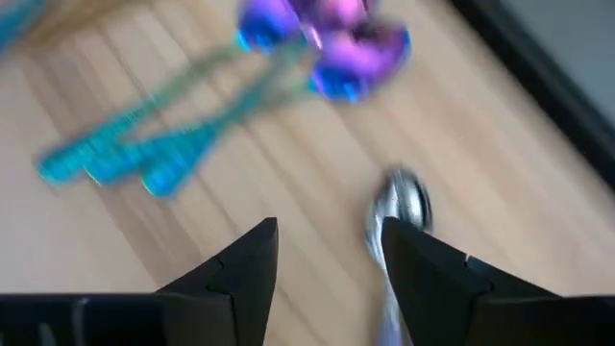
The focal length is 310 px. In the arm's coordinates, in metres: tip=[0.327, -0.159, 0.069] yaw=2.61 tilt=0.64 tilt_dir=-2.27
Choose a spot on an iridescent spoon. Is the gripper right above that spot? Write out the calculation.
Iridescent spoon: pixel (167, 154)
Where the gripper would land: (308, 240)
Error right in the picture ≈ -0.083 m
Error up in the picture ≈ 0.048 m
Picture right, in the arm's axes = (cos(yaw), sin(yaw)) = (cos(2.61), sin(2.61)) = (-0.862, 0.507)
Picture up, in the arm's axes = (-sin(yaw), cos(yaw)) = (-0.507, -0.862)
Move = error right × picture right + error up × picture up = -0.083 × (-0.862, 0.507) + 0.048 × (-0.507, -0.862) = (0.047, -0.083) m
Goal = tip + move = (0.327, -0.159) + (0.047, -0.083) = (0.374, -0.242) m
Length of the move = √(0.047² + (-0.083)²) = 0.095 m
Lined up (within 0.02 m)? 0.095 ≥ 0.02, so no
